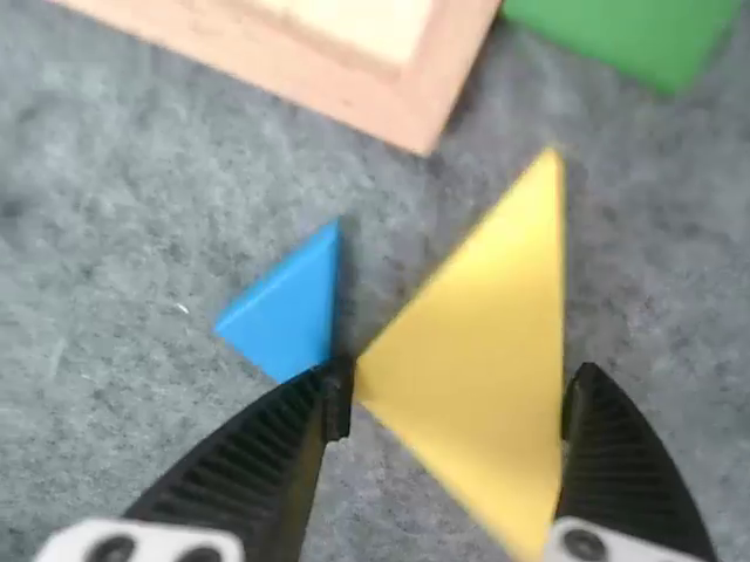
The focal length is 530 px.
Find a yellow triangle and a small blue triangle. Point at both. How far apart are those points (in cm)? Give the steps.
Yellow triangle: at (462, 375), depth ≈ 11.1 cm
Small blue triangle: at (277, 324), depth ≈ 11.0 cm
Offset in the image plane ≈ 4.0 cm
Depth offset = 11.1 - 11.0 = 0.1 cm
Distance = √(offset in the image plane² + depth offset²) = √(4.0² + 0.1²) = 4.0 cm
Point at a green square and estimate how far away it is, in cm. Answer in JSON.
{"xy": [660, 41], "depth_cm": 8.2}
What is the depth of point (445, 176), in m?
0.101
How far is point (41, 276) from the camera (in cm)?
11.4
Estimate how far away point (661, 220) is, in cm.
10.3
